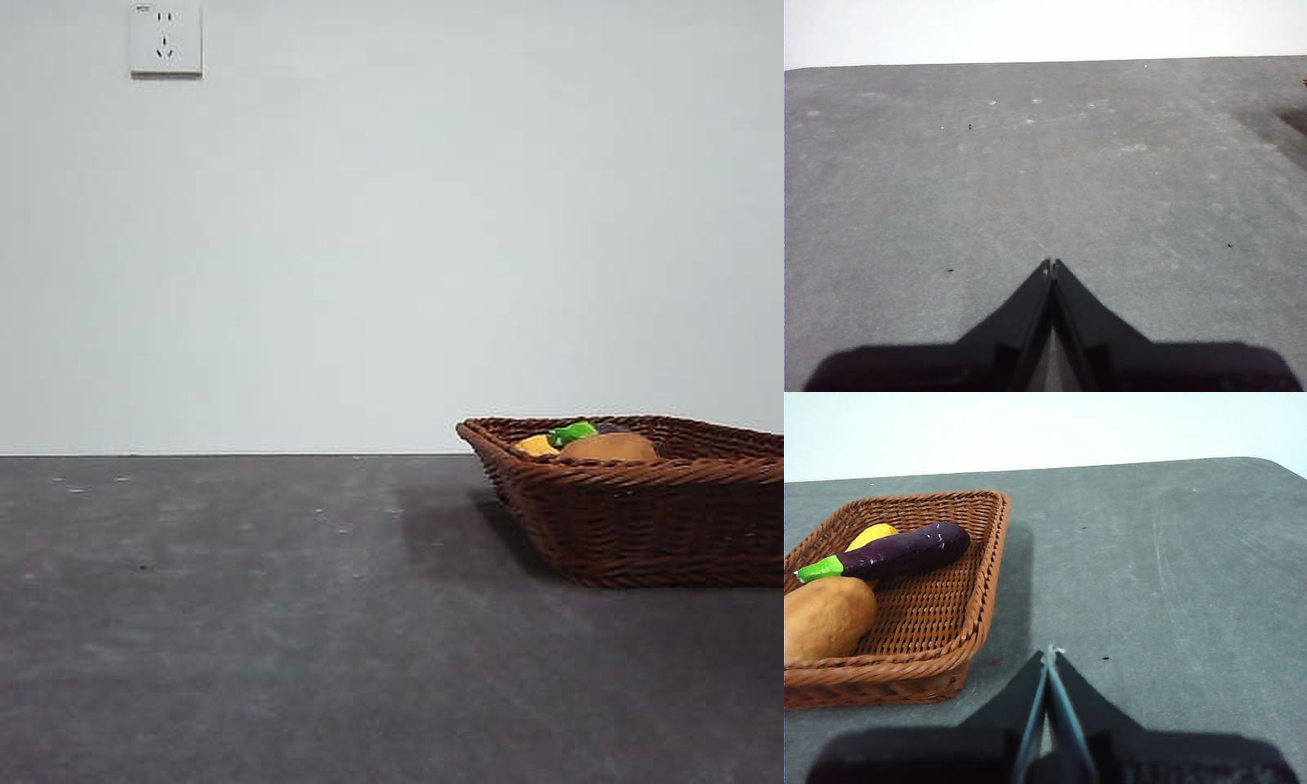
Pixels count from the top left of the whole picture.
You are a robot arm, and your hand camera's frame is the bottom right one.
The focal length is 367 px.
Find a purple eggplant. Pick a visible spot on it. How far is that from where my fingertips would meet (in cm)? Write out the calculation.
Where the fingertips would meet: pixel (1052, 658), depth ≈ 13.4 cm
Purple eggplant: pixel (898, 551), depth ≈ 33.7 cm
Ahead = object depth − fingertip depth = 33.7 − 13.4 = 20.3 cm
Right of the fingertips ≈ -14.0 cm
Down from the fingertips ≈ -5.8 cm
Straight-line distance = √(ahead² + right² + down²) = √(20.3² + (-14.0)² + (-5.8)²) = 25.3 cm
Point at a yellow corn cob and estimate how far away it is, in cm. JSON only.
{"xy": [871, 533], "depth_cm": 37.4}
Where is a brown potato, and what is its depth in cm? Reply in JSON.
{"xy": [826, 617], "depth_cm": 25.8}
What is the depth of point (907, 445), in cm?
69.4
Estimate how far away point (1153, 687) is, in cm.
26.8
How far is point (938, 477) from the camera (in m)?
0.709
